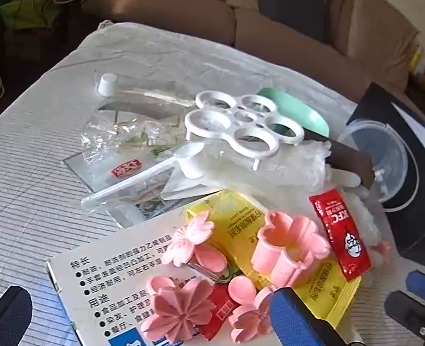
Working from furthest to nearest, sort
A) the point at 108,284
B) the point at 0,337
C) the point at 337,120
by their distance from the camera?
the point at 337,120 > the point at 108,284 > the point at 0,337

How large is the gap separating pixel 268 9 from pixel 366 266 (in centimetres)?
133.5

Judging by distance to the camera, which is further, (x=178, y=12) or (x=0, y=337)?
(x=178, y=12)

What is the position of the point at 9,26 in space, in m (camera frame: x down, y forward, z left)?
(-0.701, 0.916, 0.845)

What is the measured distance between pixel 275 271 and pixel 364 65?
5.505ft

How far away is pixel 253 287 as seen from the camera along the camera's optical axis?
0.572ft

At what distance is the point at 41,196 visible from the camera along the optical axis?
20.6 centimetres

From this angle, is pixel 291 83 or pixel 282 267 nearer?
pixel 282 267

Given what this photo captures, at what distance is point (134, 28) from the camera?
528 mm

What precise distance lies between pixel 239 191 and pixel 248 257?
0.053 metres

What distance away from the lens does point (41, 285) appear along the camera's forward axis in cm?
15.7

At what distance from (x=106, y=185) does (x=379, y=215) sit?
37.9 centimetres

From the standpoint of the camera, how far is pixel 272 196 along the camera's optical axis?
8.68 inches

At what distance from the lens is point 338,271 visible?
196 mm

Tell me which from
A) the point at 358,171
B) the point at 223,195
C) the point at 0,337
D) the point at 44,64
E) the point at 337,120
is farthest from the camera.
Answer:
the point at 44,64

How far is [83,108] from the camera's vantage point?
1.010ft

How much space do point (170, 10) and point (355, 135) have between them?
86.0 cm

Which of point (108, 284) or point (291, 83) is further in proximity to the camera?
point (291, 83)

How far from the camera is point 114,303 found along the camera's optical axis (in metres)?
0.148

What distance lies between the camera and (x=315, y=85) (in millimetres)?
598

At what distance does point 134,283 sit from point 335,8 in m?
1.781

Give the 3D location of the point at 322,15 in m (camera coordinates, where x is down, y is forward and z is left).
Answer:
(-0.808, 1.238, -0.608)

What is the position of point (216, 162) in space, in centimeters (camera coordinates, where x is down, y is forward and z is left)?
(-0.9, 23.0, -0.3)
